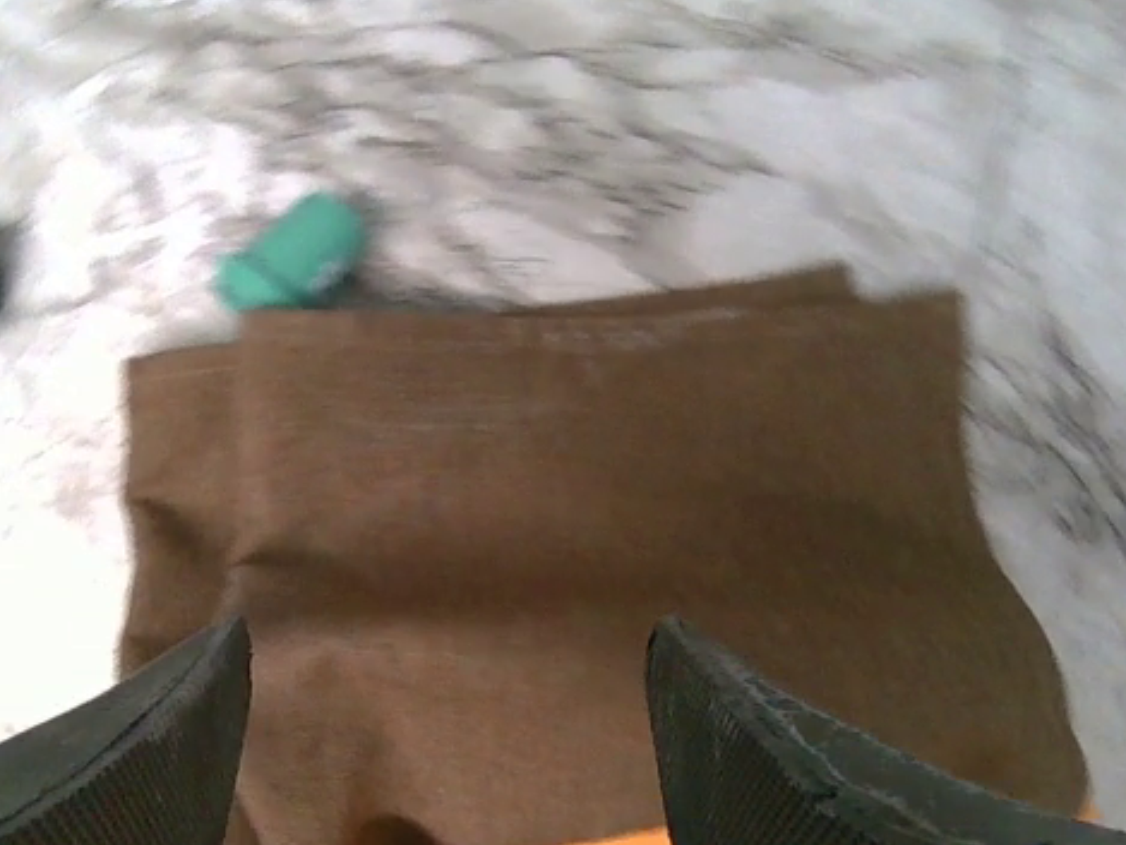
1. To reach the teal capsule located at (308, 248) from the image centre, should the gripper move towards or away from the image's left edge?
Towards
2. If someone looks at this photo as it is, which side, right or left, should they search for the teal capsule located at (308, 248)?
Left
